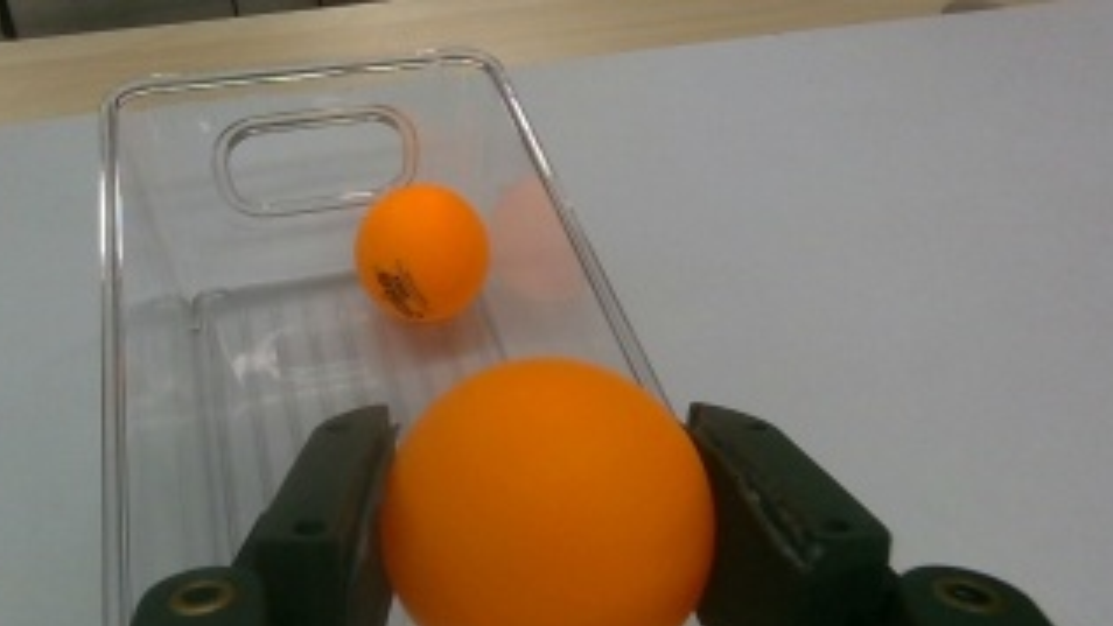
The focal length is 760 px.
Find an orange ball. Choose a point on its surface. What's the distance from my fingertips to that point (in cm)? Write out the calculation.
Where the fingertips would meet: pixel (530, 470), depth ≈ 11.4 cm
Orange ball: pixel (421, 253), depth ≈ 21.1 cm
Ahead = object depth − fingertip depth = 21.1 − 11.4 = 9.7 cm
Right of the fingertips ≈ -2.2 cm
Down from the fingertips ≈ -5.4 cm
Straight-line distance = √(ahead² + right² + down²) = √(9.7² + (-2.2)² + (-5.4)²) = 11.3 cm
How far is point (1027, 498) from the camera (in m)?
0.220
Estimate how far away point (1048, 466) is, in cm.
22.6
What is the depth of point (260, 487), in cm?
20.9
